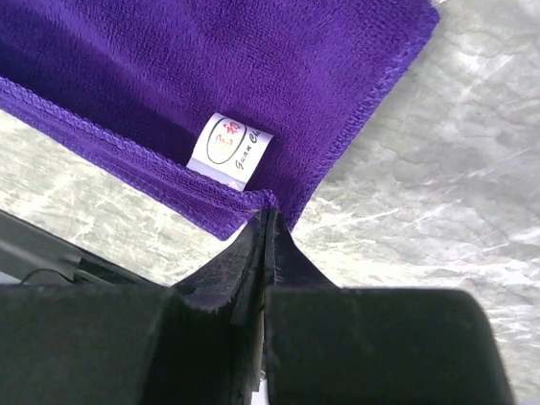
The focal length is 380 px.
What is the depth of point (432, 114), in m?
0.143
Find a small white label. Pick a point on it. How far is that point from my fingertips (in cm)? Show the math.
Where the fingertips would meet: pixel (268, 219), depth ≈ 14.9 cm
Small white label: pixel (228, 151), depth ≈ 15.2 cm
Ahead = object depth - fingertip depth = 15.2 - 14.9 = 0.3 cm
Right of the fingertips ≈ -1.6 cm
Down from the fingertips ≈ -2.7 cm
Straight-line distance = sqrt(ahead^2 + right^2 + down^2) = sqrt(0.3^2 + (-1.6)^2 + (-2.7)^2) = 3.2 cm
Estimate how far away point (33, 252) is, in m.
0.316
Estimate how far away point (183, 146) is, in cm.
17.6
